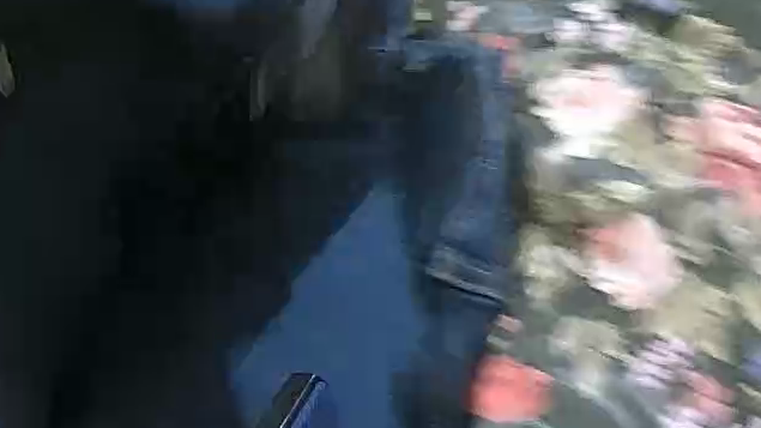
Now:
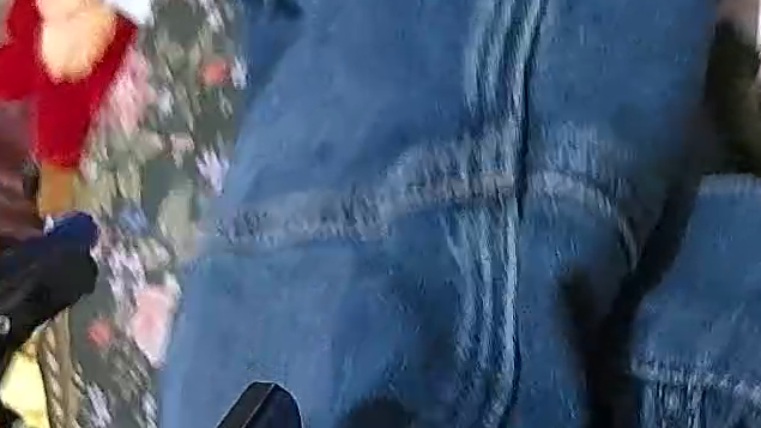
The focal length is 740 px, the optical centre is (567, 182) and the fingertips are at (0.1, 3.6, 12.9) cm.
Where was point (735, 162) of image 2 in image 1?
[510, 198]
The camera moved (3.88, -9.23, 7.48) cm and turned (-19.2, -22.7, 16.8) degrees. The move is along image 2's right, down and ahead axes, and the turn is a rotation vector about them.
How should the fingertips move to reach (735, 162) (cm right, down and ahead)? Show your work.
In image 1: (510, 198)
Lens distortion: small
With the camera's turn undone = (510, 198) rotated by (19.2, 22.7, -16.8) degrees = (783, -92)
Shift in y = -92 − 162 = -254 px
Pixels from centre = -92 − 182 = -274 px
Depth = (focal length × move down − pixels from centre × move ahead) / shift = (740 × (-9.23) − (-274) × 7.48) / (-254) = (-6830.2 − (-2049.52)) / (-254) = -4780.68 / (-254) = 18.8 cm
Right of the camera = (x − centre x) × depth / focal length = (735 − 567) × 18.8 / 740 = 4.3 cm
Down from the camera = (y − centre y) × depth / focal length = (162 − 182) × 18.8 / 740 = -0.5 cm
From the fingertips = (right, down, depth) − fingertips = (4.3, -0.5, 18.8) − (0.1, 3.6, 12.9) = (4.2, -4.1, 5.9) cm
Would the fingertips close on that exact spot? no
